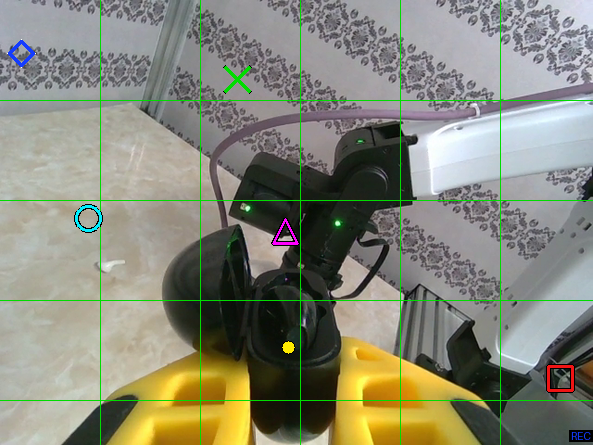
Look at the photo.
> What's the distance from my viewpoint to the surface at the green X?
I'd estimate 77.0 cm.
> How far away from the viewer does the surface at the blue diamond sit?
It's 54.8 cm away.
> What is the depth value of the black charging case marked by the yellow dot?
About 7.1 cm.
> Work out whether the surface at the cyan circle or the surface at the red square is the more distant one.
The surface at the red square.
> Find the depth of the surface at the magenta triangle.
35.2 cm or so.
